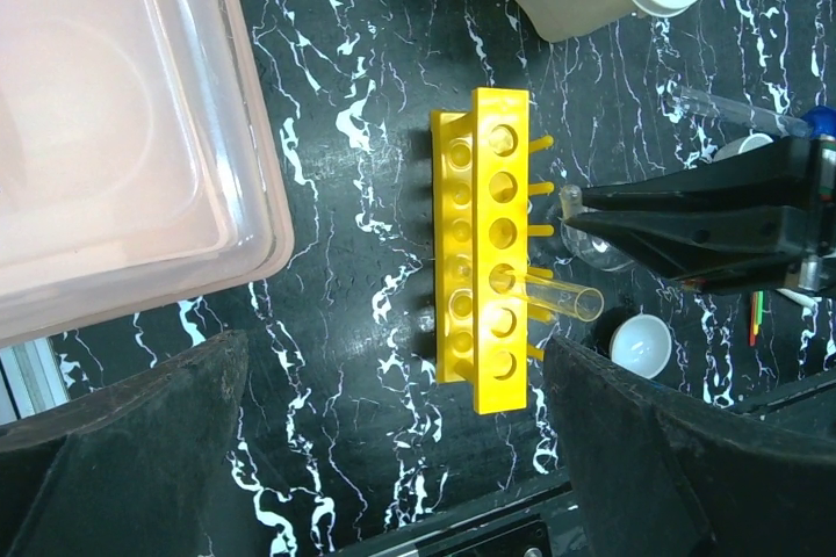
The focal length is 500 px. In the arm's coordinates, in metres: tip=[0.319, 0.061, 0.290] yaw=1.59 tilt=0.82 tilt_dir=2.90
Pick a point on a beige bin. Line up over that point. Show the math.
Beige bin: pixel (134, 221)
Spot straight below the gripper: (305, 276)
Gap right in the picture: about -0.121 m
Gap up in the picture: about 0.042 m
Picture right, in the arm's axes = (cos(yaw), sin(yaw)) = (cos(1.59), sin(1.59)) = (-0.019, 1.000)
Picture up, in the arm's axes = (-sin(yaw), cos(yaw)) = (-1.000, -0.019)
Move = gap right * picture right + gap up * picture up = -0.121 * (-0.019, 1.000) + 0.042 * (-1.000, -0.019) = (-0.040, -0.122) m
New position = tip + move = (0.319, 0.061) + (-0.040, -0.122) = (0.279, -0.061) m
Length of the move = sqrt((-0.040)^2 + (-0.122)^2) = 0.128 m
Lined up to begin with (within 0.02 m)? 0.128 >= 0.02, so no
